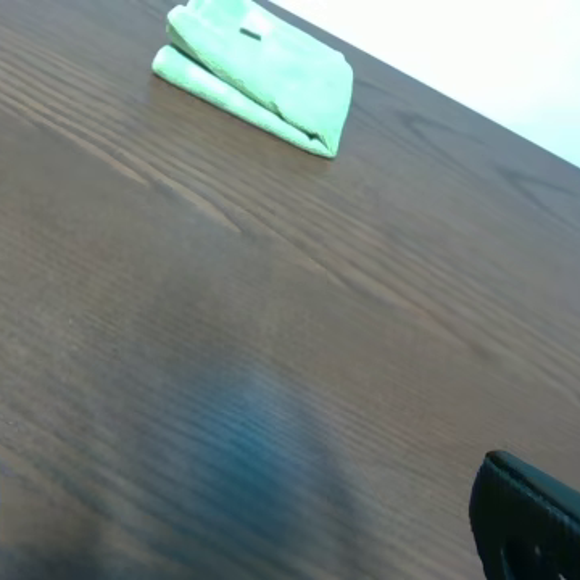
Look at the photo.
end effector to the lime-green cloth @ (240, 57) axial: 14.7 inches
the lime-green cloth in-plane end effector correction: right by 0.4 inches, then up by 2.3 inches
